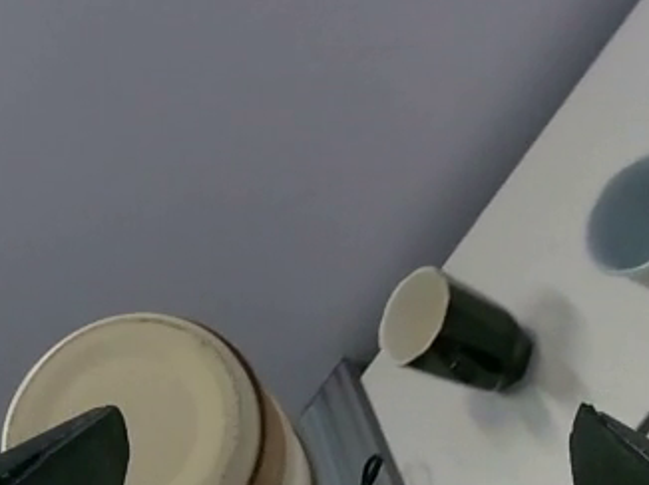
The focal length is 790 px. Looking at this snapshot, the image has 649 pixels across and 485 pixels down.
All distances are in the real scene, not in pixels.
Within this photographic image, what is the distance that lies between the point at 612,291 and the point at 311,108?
0.328m

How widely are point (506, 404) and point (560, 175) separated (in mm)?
222

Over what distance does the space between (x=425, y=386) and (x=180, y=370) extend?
0.593 m

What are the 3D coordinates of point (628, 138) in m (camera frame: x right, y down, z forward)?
(0.261, -0.090, 0.668)

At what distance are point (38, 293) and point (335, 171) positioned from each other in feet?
1.037

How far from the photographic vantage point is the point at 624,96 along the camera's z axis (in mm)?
694

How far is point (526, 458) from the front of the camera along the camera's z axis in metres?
0.607

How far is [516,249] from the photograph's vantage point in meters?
0.732

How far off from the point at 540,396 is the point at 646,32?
0.344 metres

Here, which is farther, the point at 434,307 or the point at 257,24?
the point at 257,24

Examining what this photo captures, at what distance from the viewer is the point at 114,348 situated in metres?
0.203

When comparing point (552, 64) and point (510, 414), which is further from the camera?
point (552, 64)

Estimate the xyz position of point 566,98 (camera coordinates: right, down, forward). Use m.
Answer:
(0.250, -0.148, 0.810)

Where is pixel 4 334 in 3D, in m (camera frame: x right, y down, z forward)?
(-0.320, 0.094, 0.799)

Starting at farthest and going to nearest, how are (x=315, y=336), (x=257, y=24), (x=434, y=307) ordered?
(x=315, y=336)
(x=257, y=24)
(x=434, y=307)

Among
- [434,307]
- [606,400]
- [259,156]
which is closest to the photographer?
[606,400]

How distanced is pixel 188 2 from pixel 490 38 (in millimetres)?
284

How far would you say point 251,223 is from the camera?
2.631 feet

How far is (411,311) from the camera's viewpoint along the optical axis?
0.648 meters

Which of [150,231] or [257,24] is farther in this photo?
[150,231]

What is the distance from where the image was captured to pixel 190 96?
0.731 meters

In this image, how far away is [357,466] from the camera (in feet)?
2.621

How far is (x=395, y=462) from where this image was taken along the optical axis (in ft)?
2.478
